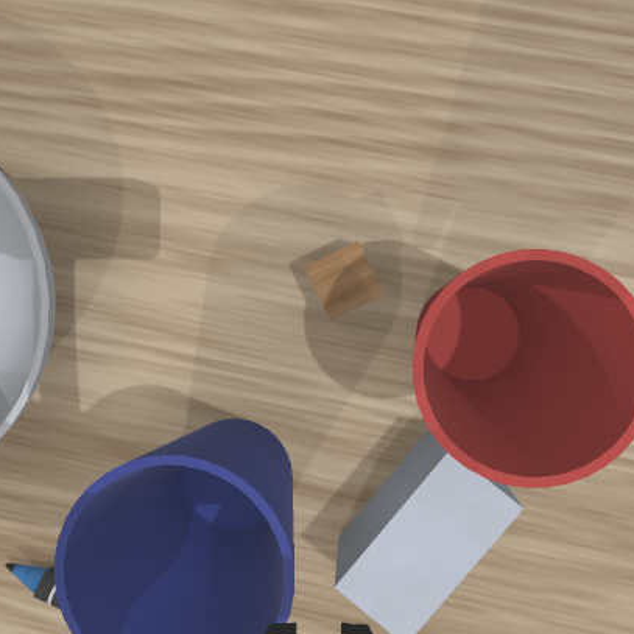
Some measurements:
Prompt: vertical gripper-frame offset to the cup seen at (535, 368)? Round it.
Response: up 2 inches

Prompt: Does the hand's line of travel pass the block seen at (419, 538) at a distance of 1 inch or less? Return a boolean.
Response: false

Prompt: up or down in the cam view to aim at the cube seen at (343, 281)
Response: up

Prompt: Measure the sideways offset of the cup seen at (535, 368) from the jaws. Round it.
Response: right 3 inches

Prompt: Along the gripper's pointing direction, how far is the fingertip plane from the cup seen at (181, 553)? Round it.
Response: 3 inches

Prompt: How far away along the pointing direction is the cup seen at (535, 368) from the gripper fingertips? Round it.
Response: 3 inches

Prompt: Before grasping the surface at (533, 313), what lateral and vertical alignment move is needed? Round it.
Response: right 3 inches and up 3 inches

